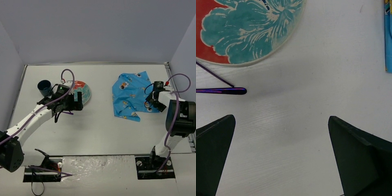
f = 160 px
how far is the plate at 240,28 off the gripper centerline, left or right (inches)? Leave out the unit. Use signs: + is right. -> -2.4
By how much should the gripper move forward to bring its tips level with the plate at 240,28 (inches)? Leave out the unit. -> 5.3
